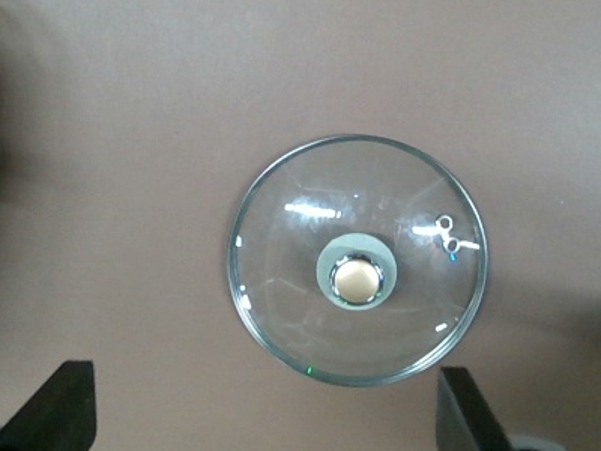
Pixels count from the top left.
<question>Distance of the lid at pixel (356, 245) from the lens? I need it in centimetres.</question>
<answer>51 cm.</answer>
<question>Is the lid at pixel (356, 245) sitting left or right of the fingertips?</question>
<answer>Right.</answer>
